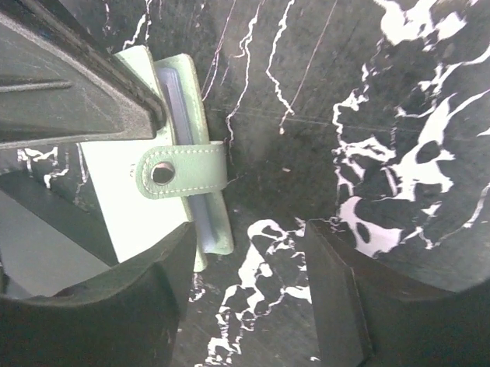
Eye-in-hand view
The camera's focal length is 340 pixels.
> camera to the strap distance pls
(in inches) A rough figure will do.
6 inches
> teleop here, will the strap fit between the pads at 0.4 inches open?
no
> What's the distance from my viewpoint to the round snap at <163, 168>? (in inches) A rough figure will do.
5 inches
